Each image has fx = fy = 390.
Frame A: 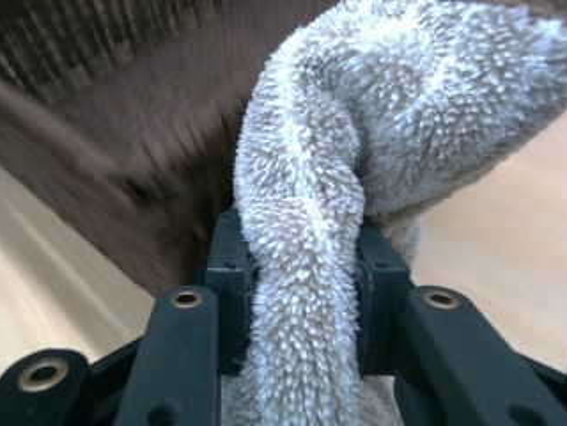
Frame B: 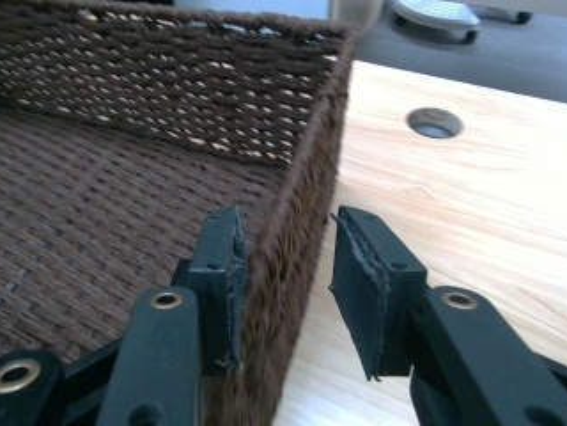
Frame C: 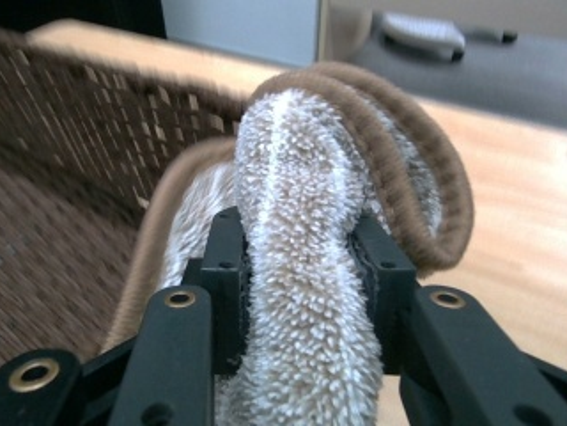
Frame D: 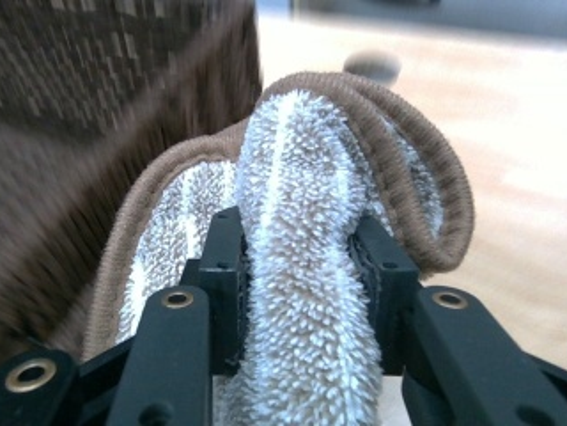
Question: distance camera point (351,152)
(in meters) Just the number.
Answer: 0.095

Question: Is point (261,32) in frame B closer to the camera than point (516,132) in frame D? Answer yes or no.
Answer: yes

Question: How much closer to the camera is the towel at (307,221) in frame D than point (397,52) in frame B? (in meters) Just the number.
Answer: 1.621

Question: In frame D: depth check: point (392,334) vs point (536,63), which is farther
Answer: point (536,63)

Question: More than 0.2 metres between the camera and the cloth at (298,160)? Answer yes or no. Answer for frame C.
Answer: no

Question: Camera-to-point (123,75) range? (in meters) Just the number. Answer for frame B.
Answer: 0.291

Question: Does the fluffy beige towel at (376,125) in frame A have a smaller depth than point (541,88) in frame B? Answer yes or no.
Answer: yes

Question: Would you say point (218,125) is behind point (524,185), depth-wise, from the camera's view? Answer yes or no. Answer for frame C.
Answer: no

